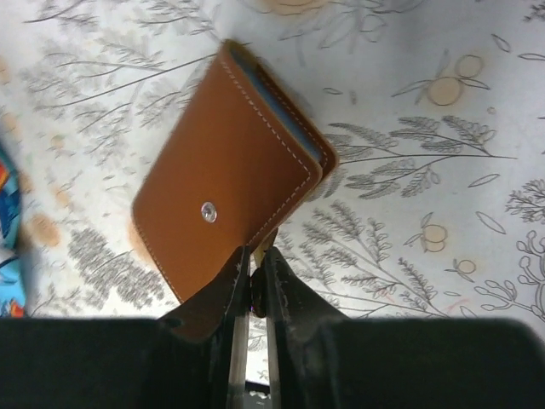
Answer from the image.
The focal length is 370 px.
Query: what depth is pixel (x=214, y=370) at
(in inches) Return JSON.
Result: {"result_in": 2.8}
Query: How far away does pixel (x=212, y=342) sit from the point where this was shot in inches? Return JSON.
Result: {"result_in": 2.6}
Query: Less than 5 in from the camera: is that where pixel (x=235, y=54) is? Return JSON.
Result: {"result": false}
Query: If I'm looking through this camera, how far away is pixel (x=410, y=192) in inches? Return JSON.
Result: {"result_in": 6.3}
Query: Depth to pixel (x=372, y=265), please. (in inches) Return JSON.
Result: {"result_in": 7.1}
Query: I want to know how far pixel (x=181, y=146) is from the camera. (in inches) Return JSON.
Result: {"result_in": 6.4}
